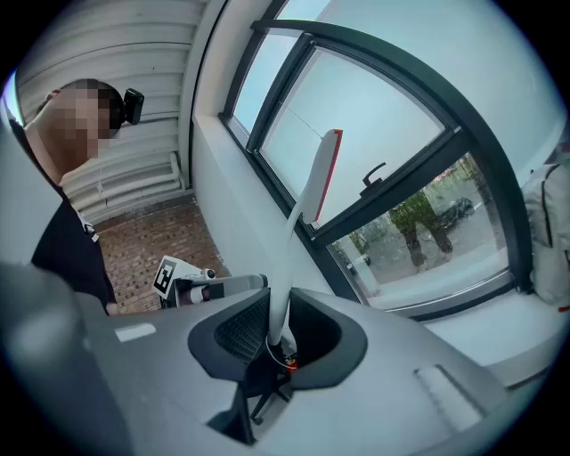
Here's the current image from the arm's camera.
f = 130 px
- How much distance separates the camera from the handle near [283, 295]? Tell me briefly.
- Approximately 97 millimeters.
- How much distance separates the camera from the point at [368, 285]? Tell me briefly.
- Approximately 758 millimeters.
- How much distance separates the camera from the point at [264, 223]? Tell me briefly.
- Approximately 736 millimeters.
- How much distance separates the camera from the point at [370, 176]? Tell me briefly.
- Approximately 509 millimeters.
